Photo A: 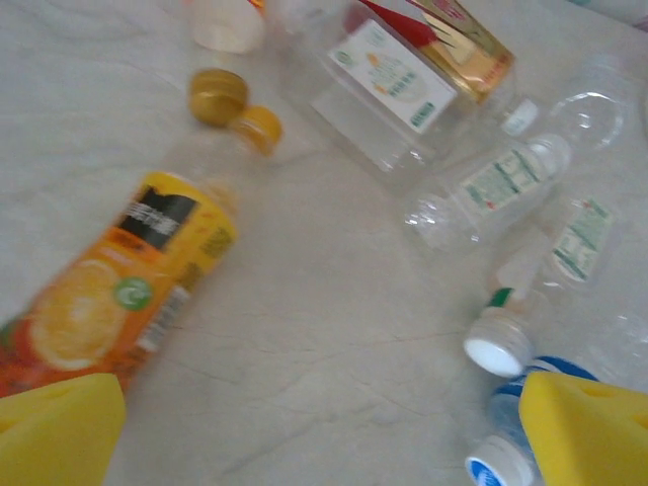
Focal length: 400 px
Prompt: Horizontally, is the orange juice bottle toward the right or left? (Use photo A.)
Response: left

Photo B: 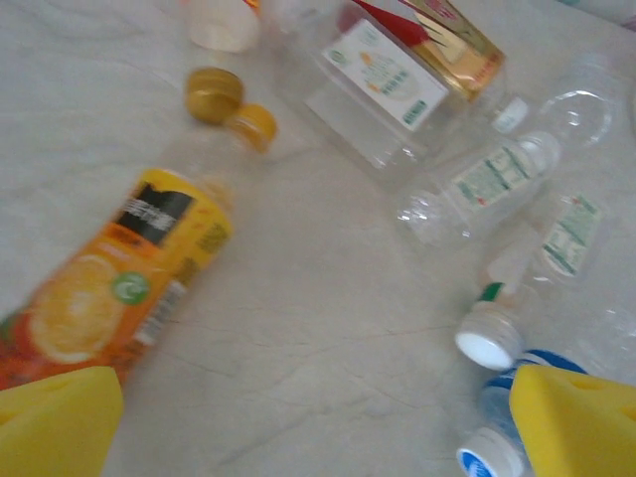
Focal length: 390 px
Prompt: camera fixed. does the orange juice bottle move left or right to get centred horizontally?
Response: right

